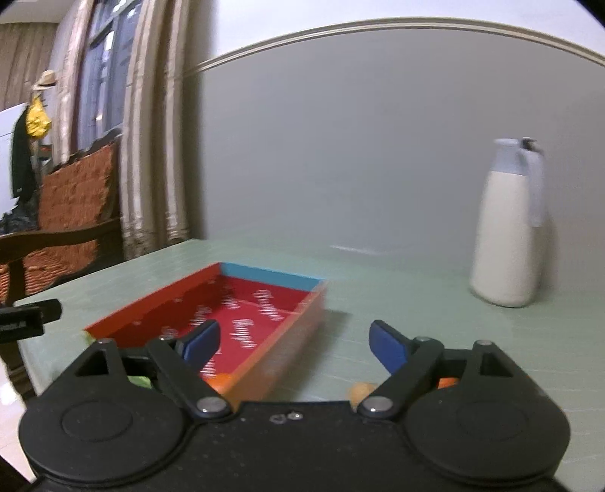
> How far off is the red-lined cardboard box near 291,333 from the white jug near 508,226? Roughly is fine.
A string stretched from the white jug near 508,226 to the red-lined cardboard box near 291,333 would measure 354 mm.
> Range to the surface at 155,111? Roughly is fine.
The distance between the lens and the surface at 155,111 is 689 mm.
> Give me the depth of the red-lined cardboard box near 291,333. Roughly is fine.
From the viewpoint of this photo, the red-lined cardboard box near 291,333 is 262 mm away.
